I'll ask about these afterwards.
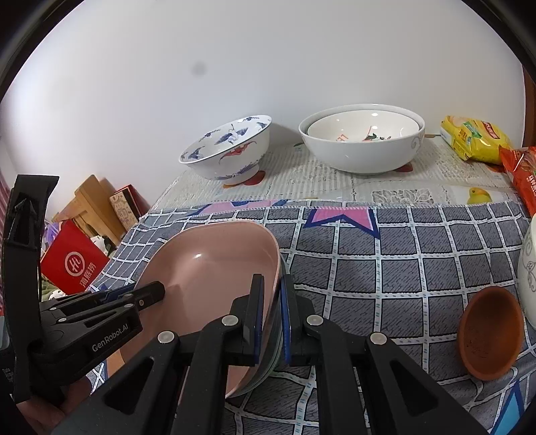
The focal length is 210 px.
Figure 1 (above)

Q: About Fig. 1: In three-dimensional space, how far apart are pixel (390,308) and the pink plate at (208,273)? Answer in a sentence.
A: The segment joining pixel (390,308) and the pink plate at (208,273) has a length of 161 millimetres.
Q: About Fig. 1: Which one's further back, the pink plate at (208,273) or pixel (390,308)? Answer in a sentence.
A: Given the pink plate at (208,273) and pixel (390,308), the farther one from the lens is the pink plate at (208,273).
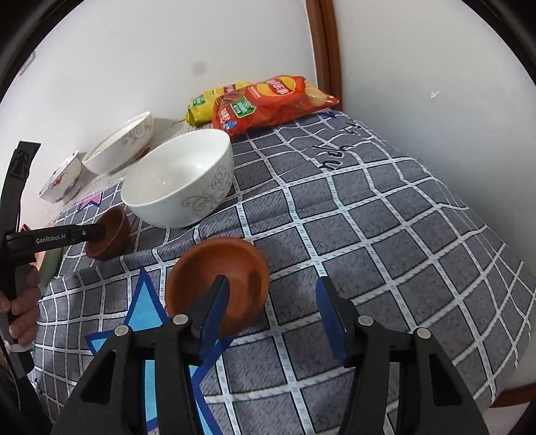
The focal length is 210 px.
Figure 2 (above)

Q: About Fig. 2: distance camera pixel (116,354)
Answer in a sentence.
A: The camera's distance to pixel (116,354) comes out to 46 millimetres.
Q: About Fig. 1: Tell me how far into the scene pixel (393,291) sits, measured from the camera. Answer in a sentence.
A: The distance between the lens and pixel (393,291) is 146 millimetres.
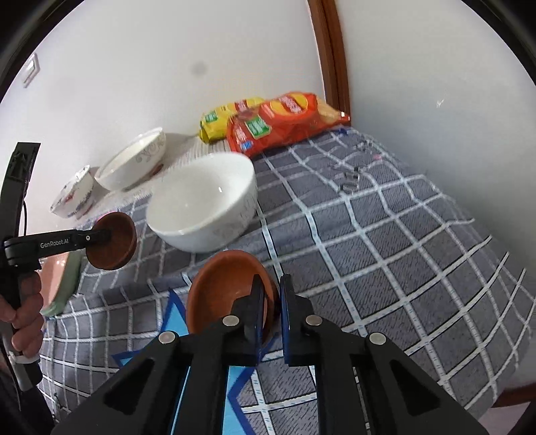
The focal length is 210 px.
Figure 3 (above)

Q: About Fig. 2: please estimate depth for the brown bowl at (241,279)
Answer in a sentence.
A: Measured from the camera, the brown bowl at (241,279) is 130 millimetres away.
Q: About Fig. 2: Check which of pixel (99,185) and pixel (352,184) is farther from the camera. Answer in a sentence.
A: Of pixel (99,185) and pixel (352,184), the one farther from the camera is pixel (99,185).
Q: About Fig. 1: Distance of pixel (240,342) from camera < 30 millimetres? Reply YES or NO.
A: NO.
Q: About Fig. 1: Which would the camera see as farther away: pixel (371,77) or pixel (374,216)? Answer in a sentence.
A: Looking at pixel (371,77) and pixel (374,216), the one further back is pixel (371,77).
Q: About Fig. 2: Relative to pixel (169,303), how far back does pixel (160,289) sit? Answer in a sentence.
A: How much farther pixel (160,289) is than pixel (169,303) from the camera: 37 millimetres.
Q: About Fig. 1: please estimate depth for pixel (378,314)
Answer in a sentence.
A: In camera coordinates, pixel (378,314) has a depth of 138 millimetres.
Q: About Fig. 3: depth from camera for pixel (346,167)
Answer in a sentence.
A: Pixel (346,167) lies at roughly 244 millimetres from the camera.
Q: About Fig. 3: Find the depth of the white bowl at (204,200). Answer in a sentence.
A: The camera depth at the white bowl at (204,200) is 236 millimetres.
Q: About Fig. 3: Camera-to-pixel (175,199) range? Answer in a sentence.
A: Seen from the camera, pixel (175,199) lies at a depth of 223 millimetres.
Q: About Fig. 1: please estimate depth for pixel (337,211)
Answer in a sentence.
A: Along the camera's viewing axis, pixel (337,211) is 221 millimetres out.
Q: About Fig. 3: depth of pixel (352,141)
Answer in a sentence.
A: The estimated depth of pixel (352,141) from the camera is 300 millimetres.
